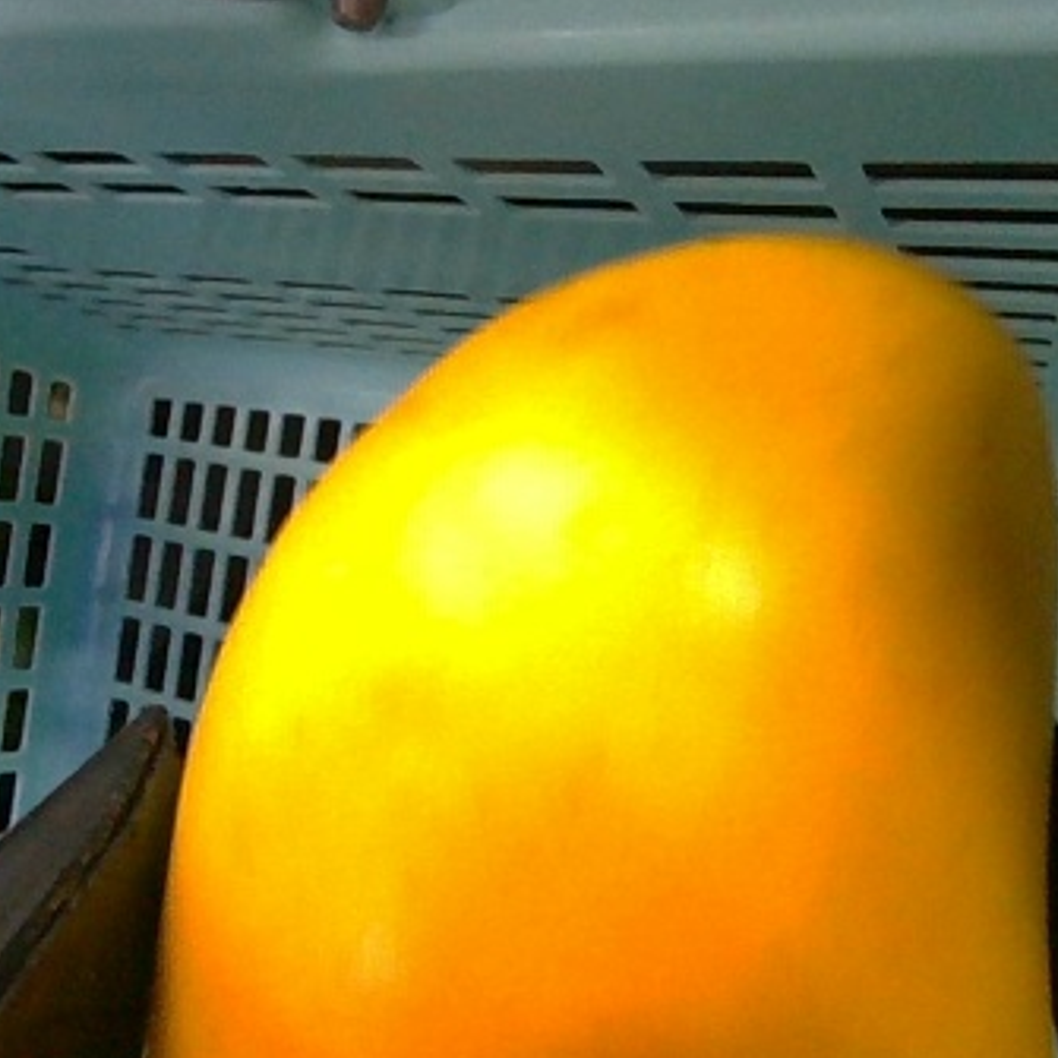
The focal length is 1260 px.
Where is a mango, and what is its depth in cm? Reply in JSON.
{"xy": [617, 727], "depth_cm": 7.0}
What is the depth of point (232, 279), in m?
0.292
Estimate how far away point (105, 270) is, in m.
0.308
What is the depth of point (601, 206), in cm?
18.4
